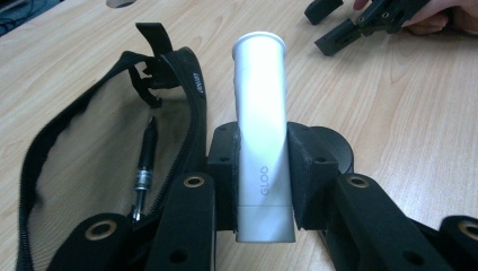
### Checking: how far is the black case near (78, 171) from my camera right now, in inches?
8.3

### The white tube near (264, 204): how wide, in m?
0.018

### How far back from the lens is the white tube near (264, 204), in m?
0.087

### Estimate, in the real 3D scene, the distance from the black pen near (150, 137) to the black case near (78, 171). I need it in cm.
6.8

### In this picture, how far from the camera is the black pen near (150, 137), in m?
0.215

